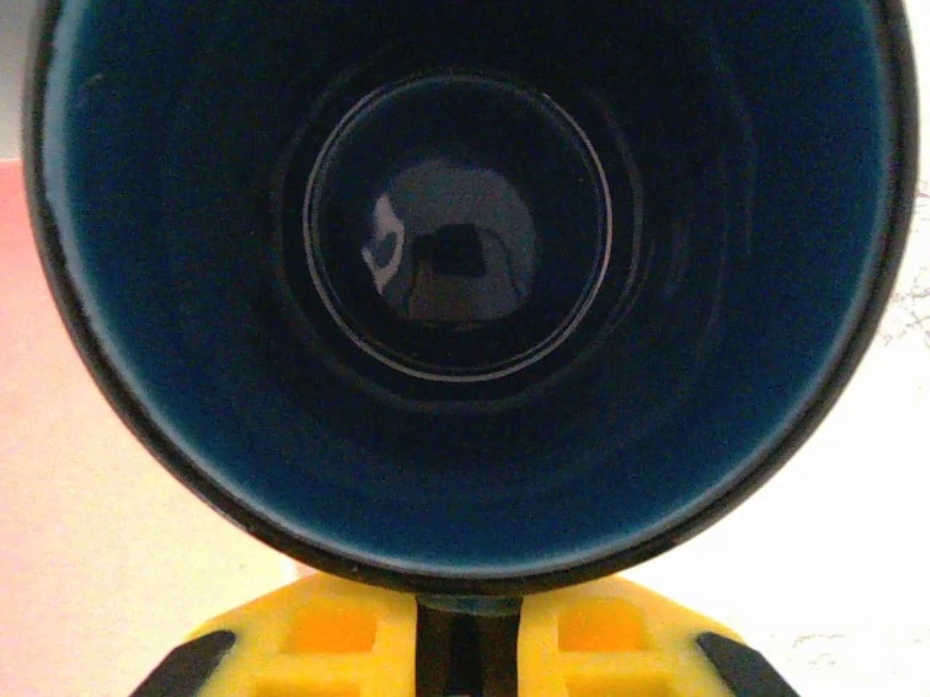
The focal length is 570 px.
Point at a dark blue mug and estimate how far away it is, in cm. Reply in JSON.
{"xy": [472, 294], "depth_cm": 12.8}
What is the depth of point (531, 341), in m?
0.12
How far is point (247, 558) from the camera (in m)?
0.18
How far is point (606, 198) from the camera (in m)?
0.12
